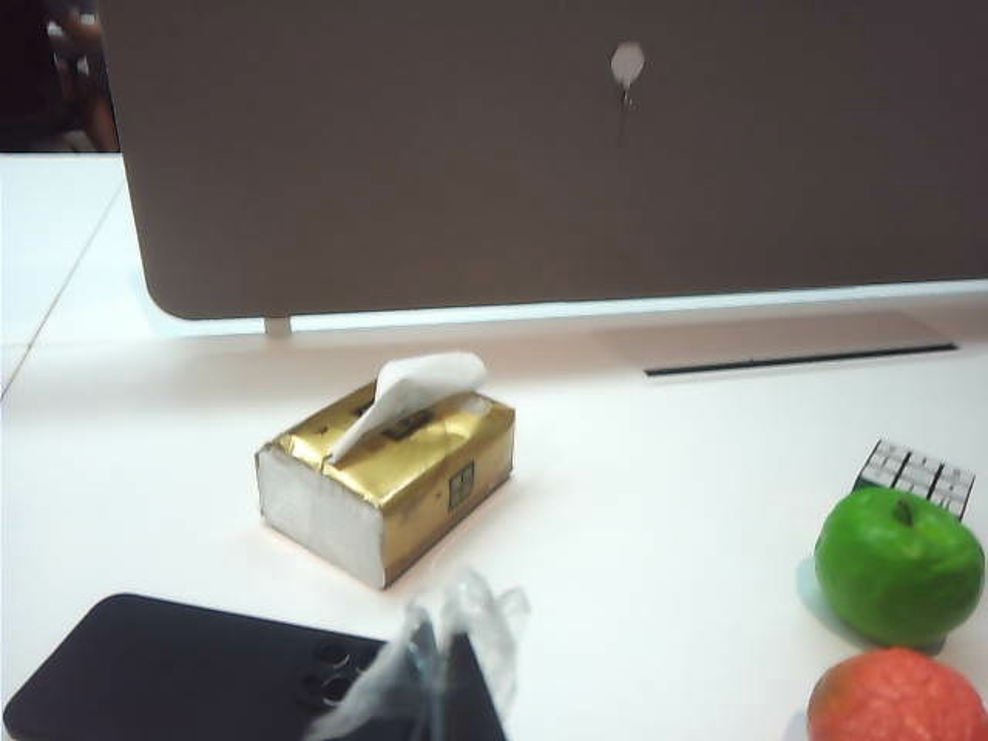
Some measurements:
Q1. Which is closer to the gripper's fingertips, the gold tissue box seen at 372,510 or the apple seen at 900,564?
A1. the gold tissue box

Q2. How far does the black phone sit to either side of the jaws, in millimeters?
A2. left 155mm

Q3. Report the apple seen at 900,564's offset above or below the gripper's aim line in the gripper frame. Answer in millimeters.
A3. down 176mm

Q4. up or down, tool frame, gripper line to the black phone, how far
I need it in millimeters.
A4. down 198mm

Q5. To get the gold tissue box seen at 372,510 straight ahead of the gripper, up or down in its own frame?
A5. down

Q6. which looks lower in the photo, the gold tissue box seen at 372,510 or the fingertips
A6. the fingertips

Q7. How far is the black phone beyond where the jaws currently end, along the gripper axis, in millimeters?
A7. 150mm

